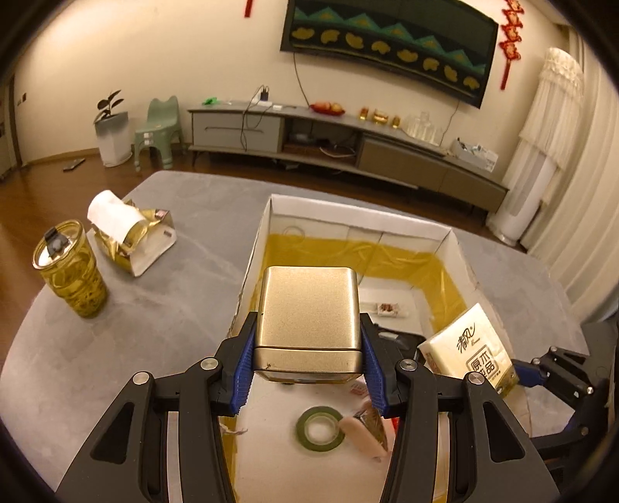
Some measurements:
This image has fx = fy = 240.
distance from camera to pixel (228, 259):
32cm
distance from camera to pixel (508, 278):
39cm
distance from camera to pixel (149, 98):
132cm
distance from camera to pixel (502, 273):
40cm
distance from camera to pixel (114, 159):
142cm
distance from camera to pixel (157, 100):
124cm
